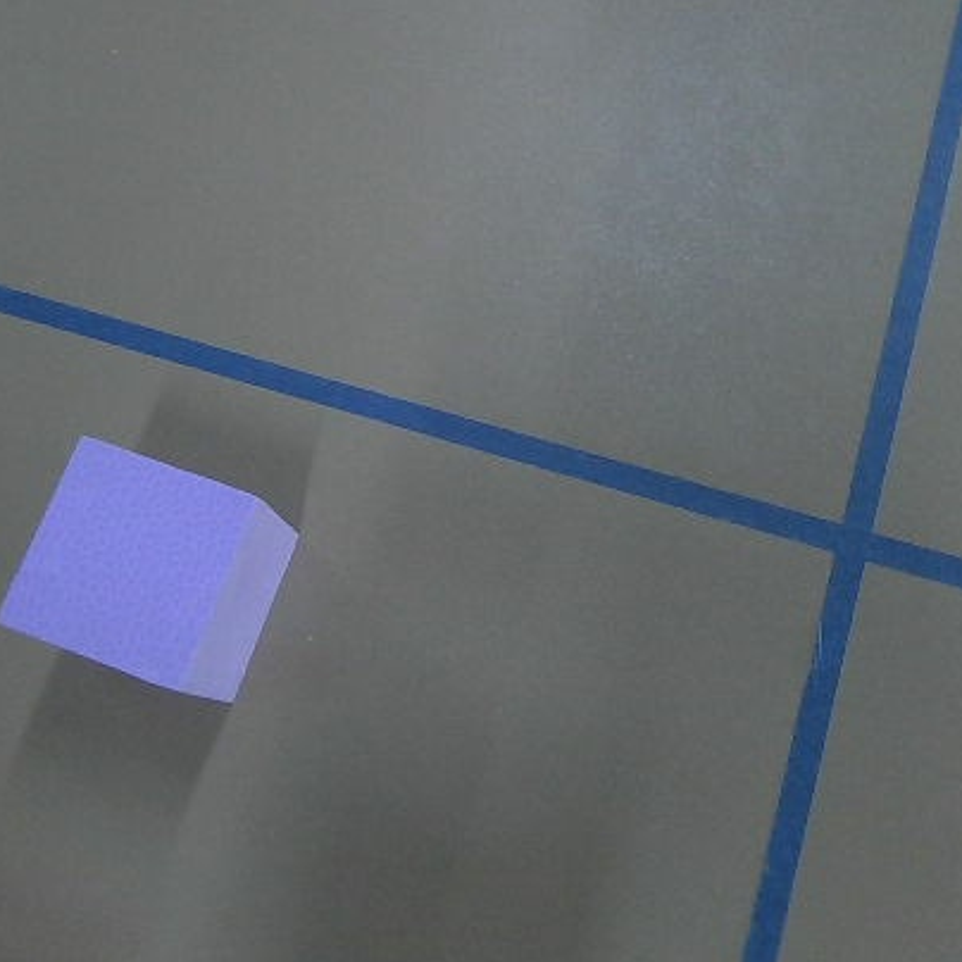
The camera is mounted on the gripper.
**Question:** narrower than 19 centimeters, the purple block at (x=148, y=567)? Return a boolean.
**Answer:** True

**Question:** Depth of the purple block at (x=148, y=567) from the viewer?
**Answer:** About 32.5 centimeters.

